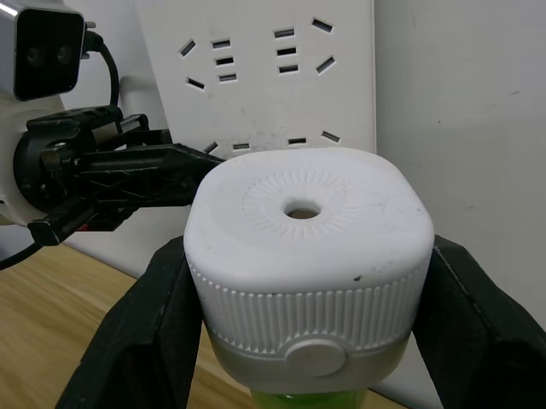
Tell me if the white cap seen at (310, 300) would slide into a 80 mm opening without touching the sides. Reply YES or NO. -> YES.
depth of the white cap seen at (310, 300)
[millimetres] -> 63
